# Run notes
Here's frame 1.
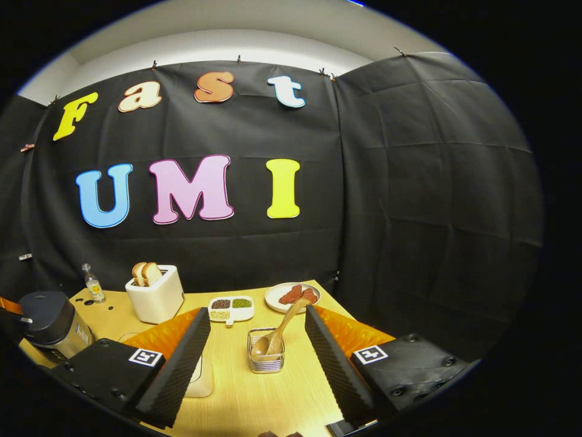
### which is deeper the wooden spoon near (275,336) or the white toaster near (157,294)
The white toaster

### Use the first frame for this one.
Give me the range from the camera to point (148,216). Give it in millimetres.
656 mm

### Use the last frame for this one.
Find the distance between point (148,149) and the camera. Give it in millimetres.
627 mm

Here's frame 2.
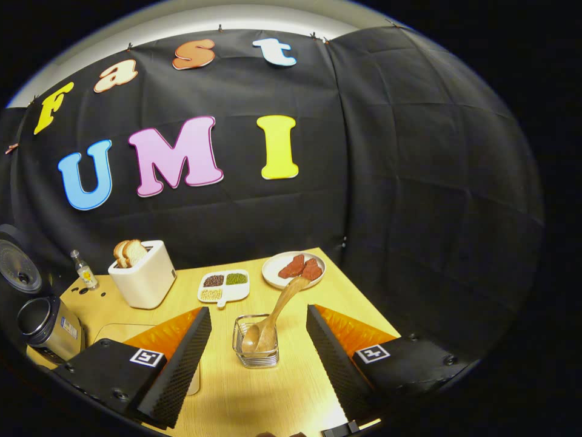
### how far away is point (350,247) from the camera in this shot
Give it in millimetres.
1015 mm

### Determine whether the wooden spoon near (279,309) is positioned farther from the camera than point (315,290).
Nope

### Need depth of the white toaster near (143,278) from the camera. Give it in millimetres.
385 mm

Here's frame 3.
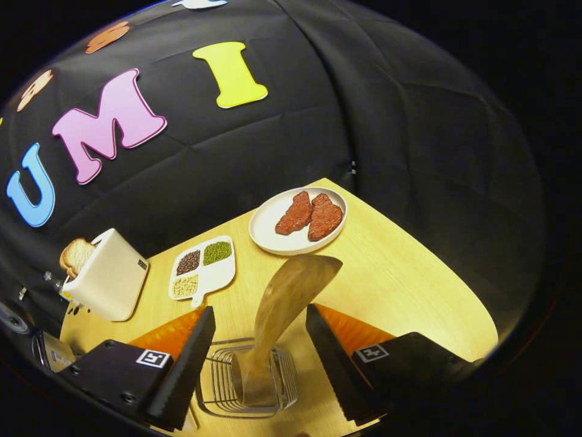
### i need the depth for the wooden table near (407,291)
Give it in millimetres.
213 mm

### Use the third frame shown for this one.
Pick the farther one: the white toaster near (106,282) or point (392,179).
Point (392,179)

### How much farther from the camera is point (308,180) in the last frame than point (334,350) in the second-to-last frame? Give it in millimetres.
637 mm

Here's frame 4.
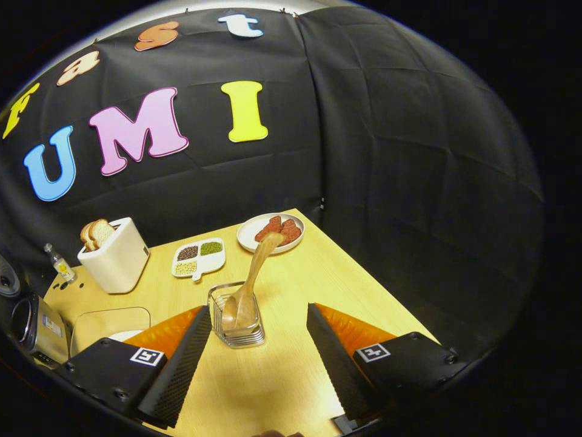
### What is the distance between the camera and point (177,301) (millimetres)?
353 mm

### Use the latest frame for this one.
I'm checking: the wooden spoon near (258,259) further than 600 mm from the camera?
Nope

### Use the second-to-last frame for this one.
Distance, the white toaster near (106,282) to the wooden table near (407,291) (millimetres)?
541 mm

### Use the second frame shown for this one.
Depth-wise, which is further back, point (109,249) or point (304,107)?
Point (304,107)

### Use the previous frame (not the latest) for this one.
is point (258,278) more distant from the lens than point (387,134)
Nope

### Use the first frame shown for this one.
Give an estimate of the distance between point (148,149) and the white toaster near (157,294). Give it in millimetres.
682 mm

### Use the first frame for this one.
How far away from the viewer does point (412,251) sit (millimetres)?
741 mm

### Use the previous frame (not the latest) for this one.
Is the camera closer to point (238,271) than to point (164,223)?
Yep

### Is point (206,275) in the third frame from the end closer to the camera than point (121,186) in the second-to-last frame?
Nope

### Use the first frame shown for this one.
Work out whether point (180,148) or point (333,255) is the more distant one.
Point (333,255)

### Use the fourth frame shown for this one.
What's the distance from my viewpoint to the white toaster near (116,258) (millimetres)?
330 mm

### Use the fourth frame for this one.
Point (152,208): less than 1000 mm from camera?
Yep

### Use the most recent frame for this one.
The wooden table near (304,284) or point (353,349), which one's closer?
Point (353,349)

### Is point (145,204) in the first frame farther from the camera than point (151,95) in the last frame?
Yep

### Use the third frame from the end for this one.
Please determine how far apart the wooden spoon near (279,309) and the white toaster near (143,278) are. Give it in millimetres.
386 mm

